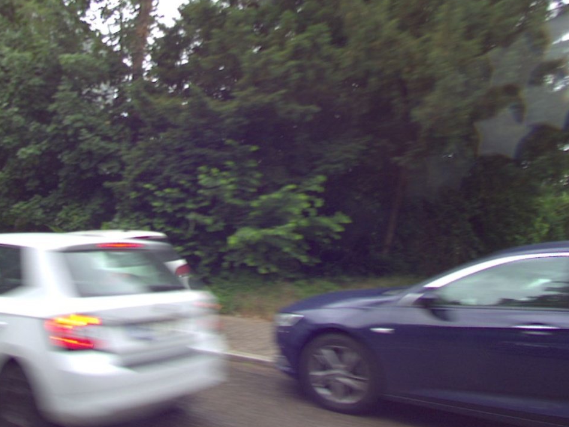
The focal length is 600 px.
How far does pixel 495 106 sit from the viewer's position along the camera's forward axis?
12544 millimetres

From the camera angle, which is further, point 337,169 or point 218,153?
point 337,169

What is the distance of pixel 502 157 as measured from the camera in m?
12.6

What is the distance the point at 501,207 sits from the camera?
67.2 ft

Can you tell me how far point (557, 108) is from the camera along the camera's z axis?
11.6 m

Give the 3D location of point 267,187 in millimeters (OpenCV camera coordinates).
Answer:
(-338, -454, 10998)

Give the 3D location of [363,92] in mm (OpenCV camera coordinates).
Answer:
(1332, -2084, 11053)

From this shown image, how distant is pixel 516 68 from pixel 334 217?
4.03 meters

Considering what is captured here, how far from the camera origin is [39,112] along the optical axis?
43.3 ft

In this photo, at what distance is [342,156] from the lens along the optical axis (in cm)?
1091

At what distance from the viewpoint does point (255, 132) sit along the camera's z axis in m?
11.1

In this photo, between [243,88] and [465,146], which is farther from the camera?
[465,146]

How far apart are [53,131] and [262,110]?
17.0ft

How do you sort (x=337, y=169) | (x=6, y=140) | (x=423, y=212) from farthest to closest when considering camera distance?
(x=423, y=212)
(x=6, y=140)
(x=337, y=169)

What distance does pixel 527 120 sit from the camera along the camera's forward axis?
1192 centimetres

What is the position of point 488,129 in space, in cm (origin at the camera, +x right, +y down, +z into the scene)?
(358, -147, 1166)

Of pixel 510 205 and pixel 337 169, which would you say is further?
pixel 510 205

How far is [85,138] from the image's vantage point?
12007 millimetres

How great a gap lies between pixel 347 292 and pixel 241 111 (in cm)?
504

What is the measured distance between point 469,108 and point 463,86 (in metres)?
0.96

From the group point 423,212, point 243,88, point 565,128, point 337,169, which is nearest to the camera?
point 243,88

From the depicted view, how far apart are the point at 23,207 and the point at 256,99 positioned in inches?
255

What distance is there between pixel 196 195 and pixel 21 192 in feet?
19.5
